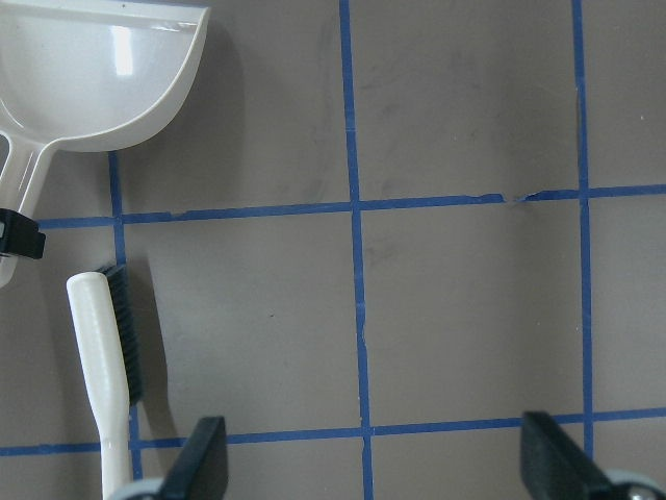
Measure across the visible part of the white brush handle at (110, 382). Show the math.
Actual size ≈ 3.6 cm
Endpoints: (86, 387), (126, 380)
Size in pixels = √((126 − 86)² + (387 − 380)²) = 41 px
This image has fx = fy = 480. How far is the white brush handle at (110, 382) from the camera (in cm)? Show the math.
Distance = focal length × actual size ÷ size in pixels = 480 × 3.6 ÷ 41 = 42.1 cm
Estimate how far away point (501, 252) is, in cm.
49.9
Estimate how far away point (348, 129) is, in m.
0.490
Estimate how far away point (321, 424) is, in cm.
50.7
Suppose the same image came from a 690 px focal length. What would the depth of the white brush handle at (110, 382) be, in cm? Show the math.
Distance = focal length × actual size ÷ size in pixels = 690 × 3.6 ÷ 41 = 60.6 cm
